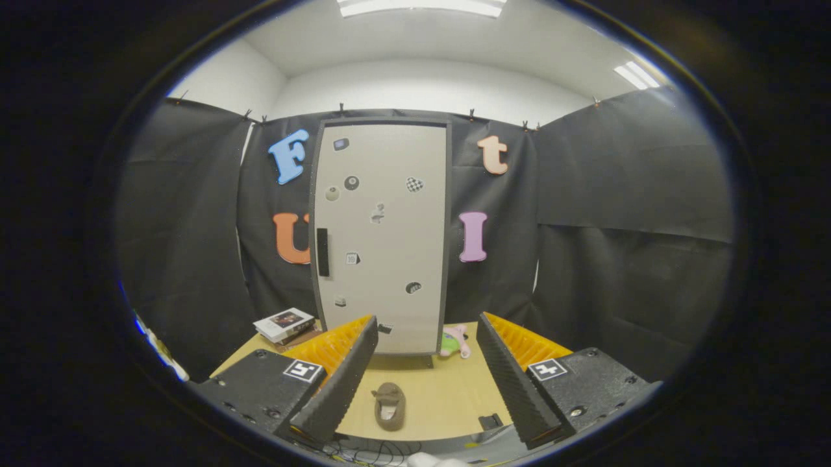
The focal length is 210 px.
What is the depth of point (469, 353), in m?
0.71
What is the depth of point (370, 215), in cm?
53.9
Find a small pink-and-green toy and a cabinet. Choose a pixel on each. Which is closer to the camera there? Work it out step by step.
Small pink-and-green toy: pixel (454, 342), depth ≈ 76.5 cm
Cabinet: pixel (383, 240), depth ≈ 55.1 cm
Depths: 55.1 < 76.5
Closer to the camera: cabinet
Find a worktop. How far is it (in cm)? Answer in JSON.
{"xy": [448, 395], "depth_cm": 48.6}
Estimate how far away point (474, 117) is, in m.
1.09
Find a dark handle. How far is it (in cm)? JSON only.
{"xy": [321, 252], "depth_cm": 52.9}
